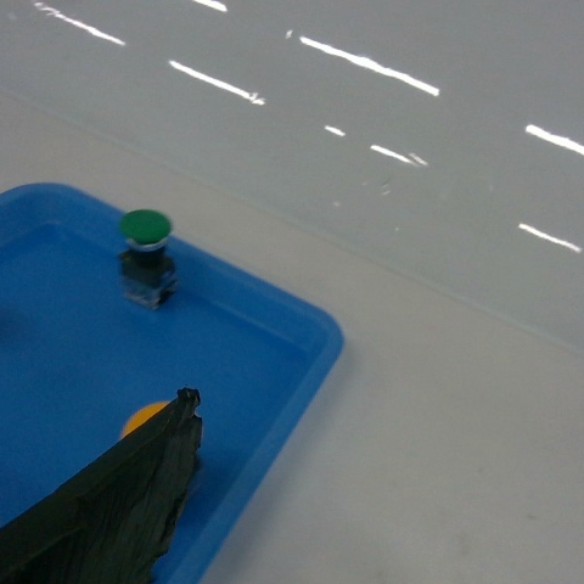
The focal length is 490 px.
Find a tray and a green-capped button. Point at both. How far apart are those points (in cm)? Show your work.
Tray: at (60, 358), depth ≈ 35.3 cm
Green-capped button: at (144, 225), depth ≈ 36.4 cm
Offset in the image plane ≈ 11.4 cm
Depth offset = 36.4 − 35.3 = 1.1 cm
Straight-line distance = √(offset in the image plane² + depth offset²) = √(11.4² + 1.1²) = 11.5 cm
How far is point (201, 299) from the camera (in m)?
0.426
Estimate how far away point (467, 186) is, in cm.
50.7
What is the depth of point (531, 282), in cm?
52.0
